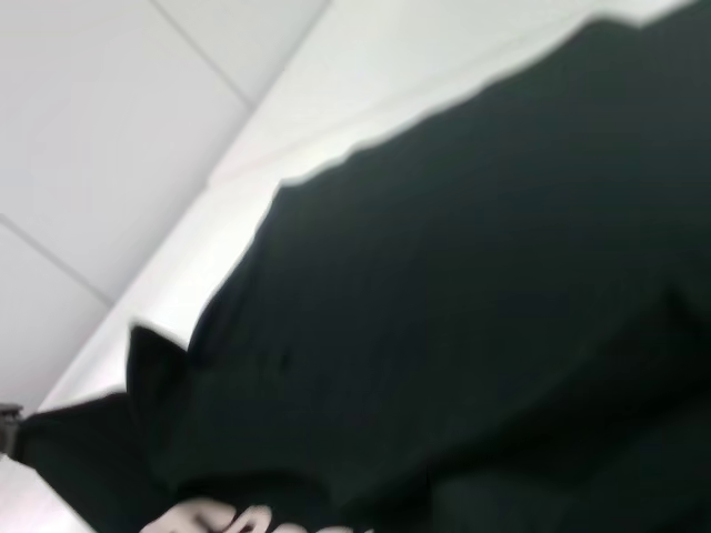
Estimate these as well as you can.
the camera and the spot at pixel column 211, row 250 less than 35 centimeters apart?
no

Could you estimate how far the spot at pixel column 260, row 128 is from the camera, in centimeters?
It's about 107.4 centimeters away.

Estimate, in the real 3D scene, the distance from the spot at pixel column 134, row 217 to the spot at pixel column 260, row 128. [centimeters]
About 24.2 centimeters apart.

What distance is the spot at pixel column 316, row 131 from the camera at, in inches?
Its depth is about 33.8 inches.

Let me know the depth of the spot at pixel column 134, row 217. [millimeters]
That's 984 millimeters.

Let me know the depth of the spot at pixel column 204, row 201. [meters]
That's 1.007 meters.

